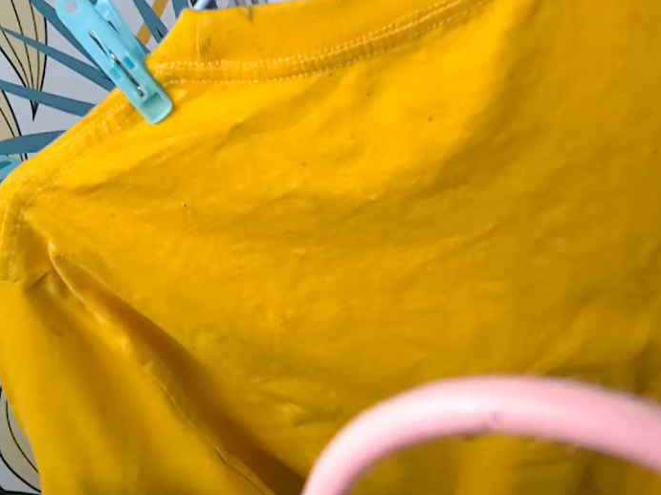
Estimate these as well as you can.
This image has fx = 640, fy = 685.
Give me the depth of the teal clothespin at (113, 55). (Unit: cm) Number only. 25.0
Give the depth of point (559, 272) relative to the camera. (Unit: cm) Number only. 29.8
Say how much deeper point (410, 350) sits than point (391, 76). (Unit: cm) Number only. 6.2
